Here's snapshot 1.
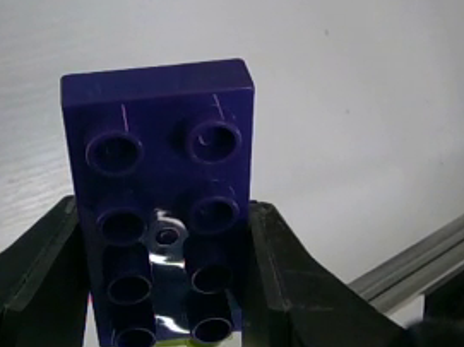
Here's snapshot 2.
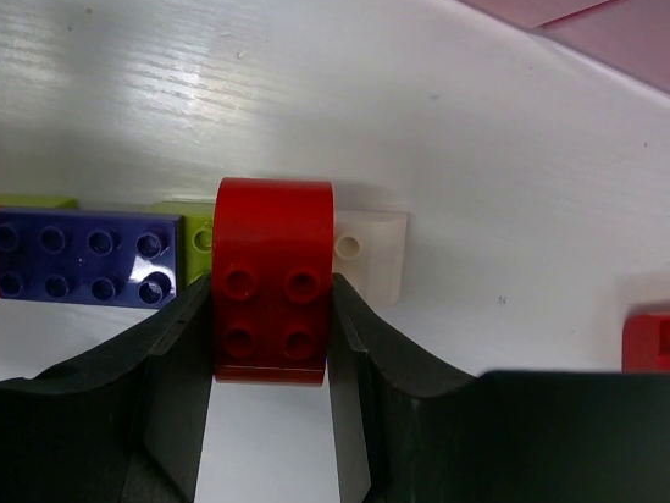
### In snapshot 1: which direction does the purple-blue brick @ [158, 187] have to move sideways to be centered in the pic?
right

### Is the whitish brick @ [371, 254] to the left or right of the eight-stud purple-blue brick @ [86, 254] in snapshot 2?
right

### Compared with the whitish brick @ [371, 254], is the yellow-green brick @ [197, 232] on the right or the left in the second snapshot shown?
left

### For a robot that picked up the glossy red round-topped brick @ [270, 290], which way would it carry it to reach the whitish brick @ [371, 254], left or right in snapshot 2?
right

